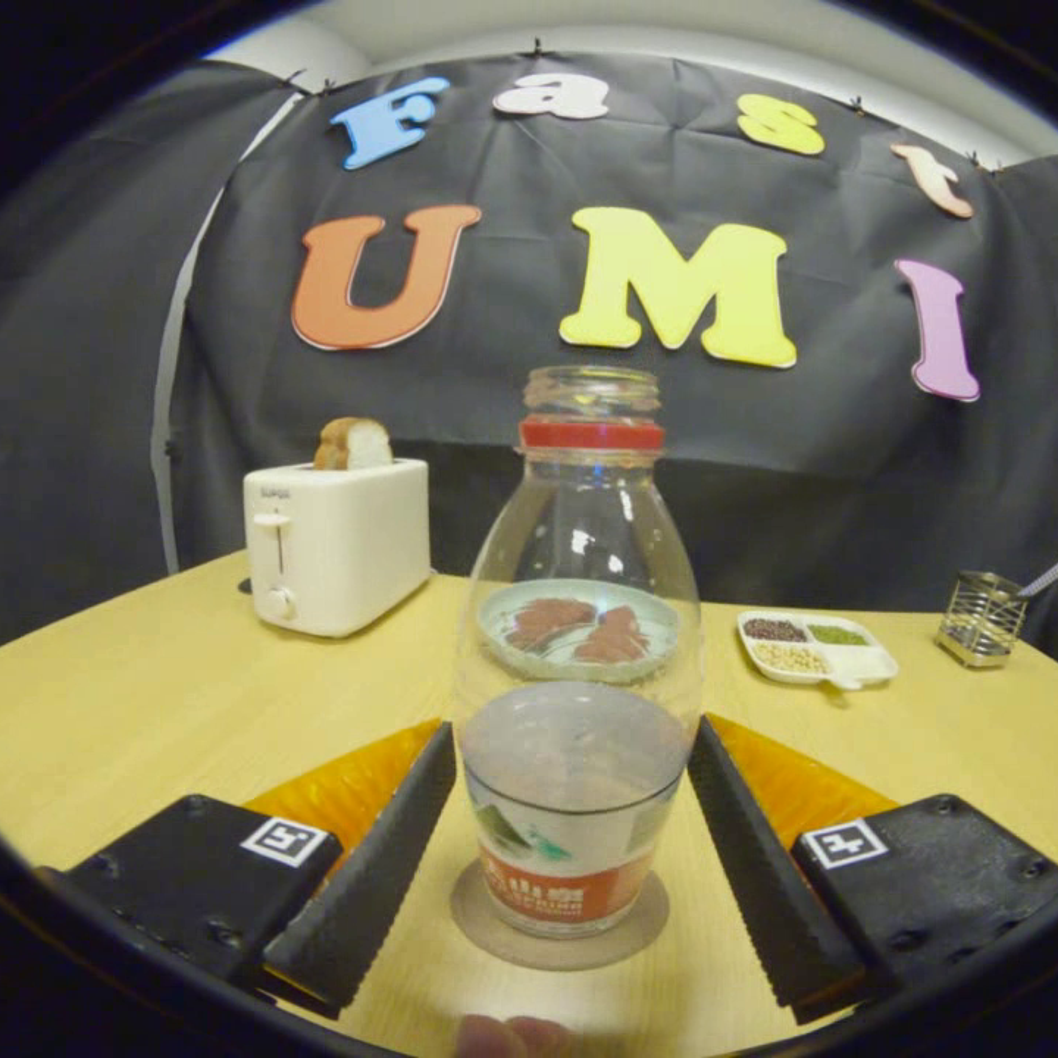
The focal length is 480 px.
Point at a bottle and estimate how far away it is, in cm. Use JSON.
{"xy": [582, 619], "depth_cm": 9.7}
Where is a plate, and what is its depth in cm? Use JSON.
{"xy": [542, 663], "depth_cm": 9.8}
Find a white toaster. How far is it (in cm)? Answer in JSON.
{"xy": [334, 519], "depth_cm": 35.6}
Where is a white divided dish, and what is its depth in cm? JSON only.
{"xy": [857, 666], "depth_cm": 37.9}
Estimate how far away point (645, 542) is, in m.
0.103
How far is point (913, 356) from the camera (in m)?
0.578
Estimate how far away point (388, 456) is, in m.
0.494
